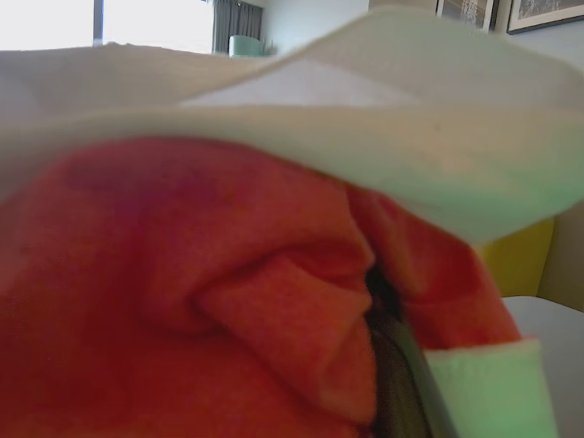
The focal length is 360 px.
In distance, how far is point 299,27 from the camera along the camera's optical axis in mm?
2849

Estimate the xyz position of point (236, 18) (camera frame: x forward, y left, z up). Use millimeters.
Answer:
(3498, 513, 1895)

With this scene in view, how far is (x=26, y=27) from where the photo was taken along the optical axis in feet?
10.10

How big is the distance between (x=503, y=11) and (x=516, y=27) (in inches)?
5.19

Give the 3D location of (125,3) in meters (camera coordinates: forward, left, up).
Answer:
(3.325, 1.437, 1.878)

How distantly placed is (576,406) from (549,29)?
156.8cm

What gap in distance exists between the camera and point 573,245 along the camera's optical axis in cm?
94.9

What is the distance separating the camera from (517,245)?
964 millimetres

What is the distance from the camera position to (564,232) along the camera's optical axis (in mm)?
972

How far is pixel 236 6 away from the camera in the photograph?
347.6 cm

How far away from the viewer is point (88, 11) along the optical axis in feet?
10.57

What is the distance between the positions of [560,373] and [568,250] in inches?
23.15

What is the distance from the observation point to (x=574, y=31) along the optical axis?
4.168 ft

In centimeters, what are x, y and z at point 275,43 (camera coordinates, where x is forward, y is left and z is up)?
(323.4, 14.3, 155.0)

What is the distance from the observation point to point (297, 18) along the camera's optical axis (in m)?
2.88
